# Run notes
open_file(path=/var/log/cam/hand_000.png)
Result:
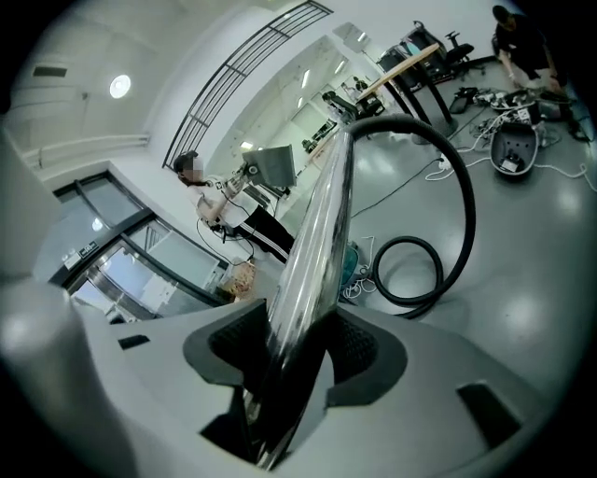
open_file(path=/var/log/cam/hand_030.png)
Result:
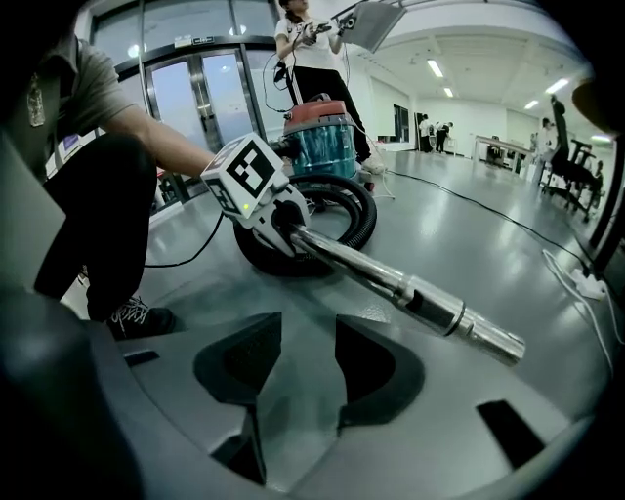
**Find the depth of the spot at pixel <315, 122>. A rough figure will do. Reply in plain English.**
The spot at pixel <315, 122> sits about 0.5m away.

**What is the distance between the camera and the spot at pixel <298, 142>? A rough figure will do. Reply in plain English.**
That's 0.5m.

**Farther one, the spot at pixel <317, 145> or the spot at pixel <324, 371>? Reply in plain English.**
The spot at pixel <317, 145>, by depth.

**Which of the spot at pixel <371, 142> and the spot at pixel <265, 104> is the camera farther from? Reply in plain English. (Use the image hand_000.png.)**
The spot at pixel <265, 104> is further.

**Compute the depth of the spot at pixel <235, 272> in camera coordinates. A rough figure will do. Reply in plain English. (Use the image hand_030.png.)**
The depth is 0.4m.

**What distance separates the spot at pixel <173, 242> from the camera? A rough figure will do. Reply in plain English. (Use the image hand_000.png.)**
Close to 2.4m.

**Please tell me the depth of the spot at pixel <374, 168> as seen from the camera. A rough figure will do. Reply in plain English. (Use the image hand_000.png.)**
1.5m from the camera.

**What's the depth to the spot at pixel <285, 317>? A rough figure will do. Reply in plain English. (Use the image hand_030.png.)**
About 0.3m from the camera.

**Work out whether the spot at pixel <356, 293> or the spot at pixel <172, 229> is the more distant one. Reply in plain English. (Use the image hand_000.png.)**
The spot at pixel <172, 229> is further away.

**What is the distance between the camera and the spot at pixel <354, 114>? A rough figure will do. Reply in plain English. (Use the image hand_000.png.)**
That's 1.9m.

